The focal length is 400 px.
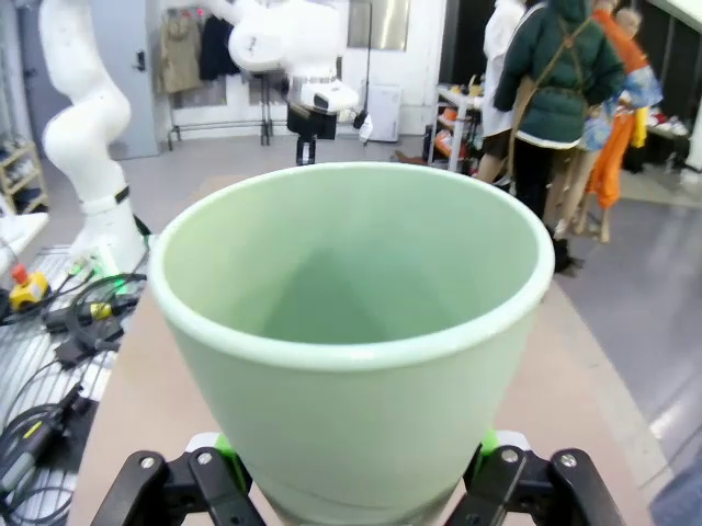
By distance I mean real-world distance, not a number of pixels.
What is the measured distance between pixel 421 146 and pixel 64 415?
381.9 cm

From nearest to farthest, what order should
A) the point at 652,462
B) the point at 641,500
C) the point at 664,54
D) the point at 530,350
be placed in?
the point at 641,500 < the point at 530,350 < the point at 652,462 < the point at 664,54

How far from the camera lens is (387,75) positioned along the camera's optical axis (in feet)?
11.667

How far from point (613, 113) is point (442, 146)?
1549mm

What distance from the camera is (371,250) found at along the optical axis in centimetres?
12.3

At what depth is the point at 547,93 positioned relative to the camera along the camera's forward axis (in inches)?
56.99

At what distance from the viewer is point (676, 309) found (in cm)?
188.5

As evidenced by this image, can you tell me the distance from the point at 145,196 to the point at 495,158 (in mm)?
2424

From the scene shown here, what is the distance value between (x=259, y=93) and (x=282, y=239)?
12.776 feet

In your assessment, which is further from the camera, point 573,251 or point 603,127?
point 573,251

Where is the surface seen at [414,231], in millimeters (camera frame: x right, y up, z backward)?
(18, 14, -116)

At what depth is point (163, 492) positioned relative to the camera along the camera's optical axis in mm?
84

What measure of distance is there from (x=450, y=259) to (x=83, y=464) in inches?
16.61

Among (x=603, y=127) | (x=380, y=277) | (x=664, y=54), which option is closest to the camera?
(x=380, y=277)

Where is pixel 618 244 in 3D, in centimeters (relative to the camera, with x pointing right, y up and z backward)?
(192.1, 24.0, -245.5)

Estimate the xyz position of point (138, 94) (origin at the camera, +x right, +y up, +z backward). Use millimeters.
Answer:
(-1947, 1661, -2983)

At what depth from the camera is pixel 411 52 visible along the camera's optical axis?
343.5 centimetres

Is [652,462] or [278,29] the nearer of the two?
[278,29]

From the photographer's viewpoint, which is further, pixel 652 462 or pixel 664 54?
pixel 664 54

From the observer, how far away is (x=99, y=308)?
0.670 m

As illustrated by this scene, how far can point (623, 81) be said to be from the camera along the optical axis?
4.531ft

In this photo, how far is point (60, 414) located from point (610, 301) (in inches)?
94.14

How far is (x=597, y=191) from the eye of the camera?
2308mm
